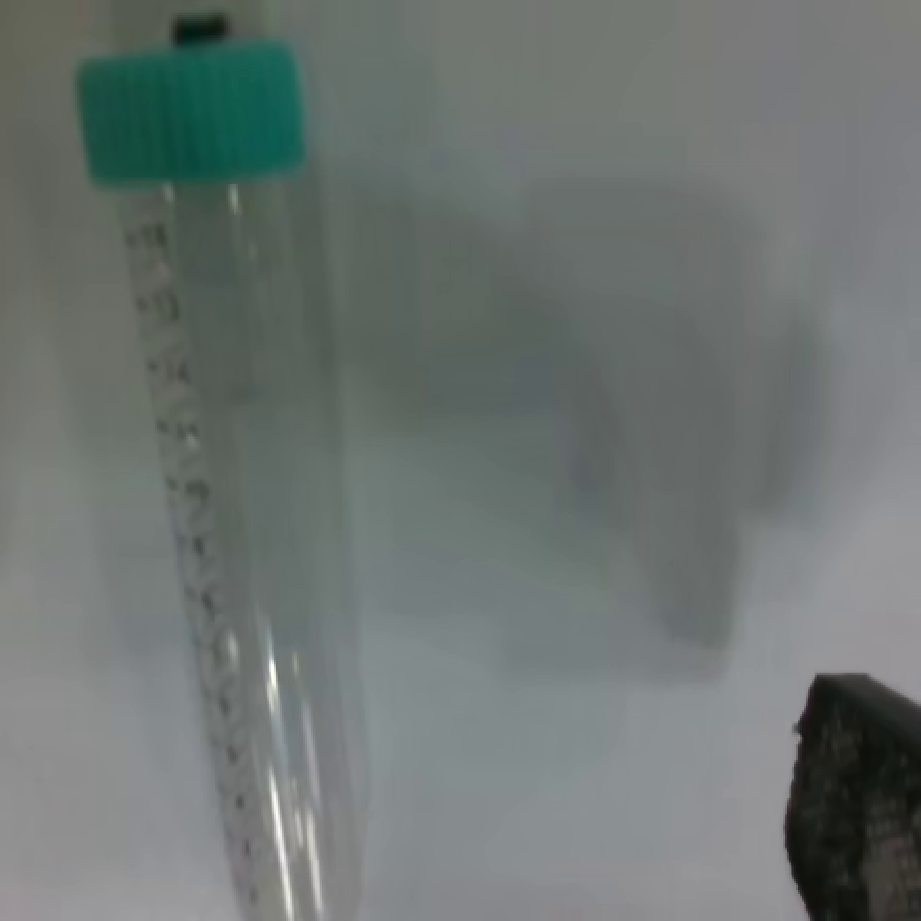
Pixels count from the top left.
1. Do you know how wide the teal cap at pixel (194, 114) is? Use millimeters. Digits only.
13
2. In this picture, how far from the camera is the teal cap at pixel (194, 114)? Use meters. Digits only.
0.12
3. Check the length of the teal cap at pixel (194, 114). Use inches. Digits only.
1
